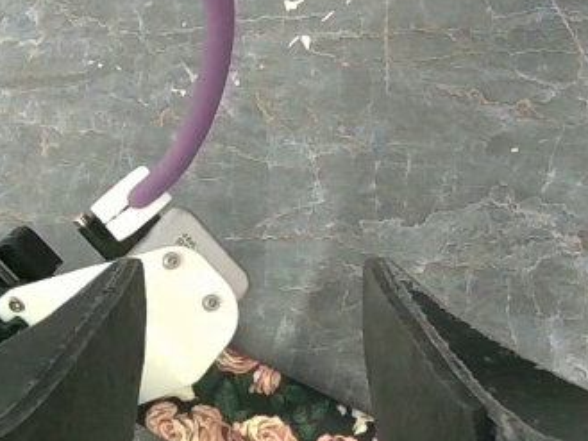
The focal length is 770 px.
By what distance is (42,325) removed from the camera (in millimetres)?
104

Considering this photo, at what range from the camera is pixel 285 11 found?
1.346 feet

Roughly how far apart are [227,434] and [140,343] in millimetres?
218

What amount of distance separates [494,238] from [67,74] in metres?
0.262

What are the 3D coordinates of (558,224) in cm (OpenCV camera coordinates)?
(11.3, 0.1, 33.6)

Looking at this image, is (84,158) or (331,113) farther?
(84,158)

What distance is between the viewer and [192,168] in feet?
1.314

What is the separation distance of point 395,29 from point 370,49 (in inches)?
0.62

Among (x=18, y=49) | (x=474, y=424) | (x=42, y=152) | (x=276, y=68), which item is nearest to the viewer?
(x=474, y=424)

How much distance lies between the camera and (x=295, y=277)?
367mm

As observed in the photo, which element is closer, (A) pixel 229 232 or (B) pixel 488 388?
(B) pixel 488 388

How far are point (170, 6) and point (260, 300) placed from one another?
0.598 ft

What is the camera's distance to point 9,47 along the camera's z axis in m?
0.466

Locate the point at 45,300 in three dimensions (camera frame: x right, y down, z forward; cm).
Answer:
(-8.4, 2.7, 25.9)

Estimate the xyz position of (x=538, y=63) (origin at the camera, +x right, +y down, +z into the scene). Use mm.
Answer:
(113, -73, 359)

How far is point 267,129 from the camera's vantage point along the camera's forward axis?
1.291 ft

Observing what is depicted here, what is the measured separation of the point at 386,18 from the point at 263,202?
112 millimetres

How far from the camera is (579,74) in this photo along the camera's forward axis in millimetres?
351

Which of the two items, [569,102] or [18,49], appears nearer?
[569,102]

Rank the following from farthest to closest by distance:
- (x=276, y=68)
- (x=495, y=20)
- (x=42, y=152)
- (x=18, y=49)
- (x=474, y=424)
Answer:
(x=18, y=49), (x=42, y=152), (x=276, y=68), (x=495, y=20), (x=474, y=424)

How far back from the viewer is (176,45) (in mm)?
427

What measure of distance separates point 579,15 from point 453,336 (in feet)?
0.980

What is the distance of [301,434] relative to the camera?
0.334 meters
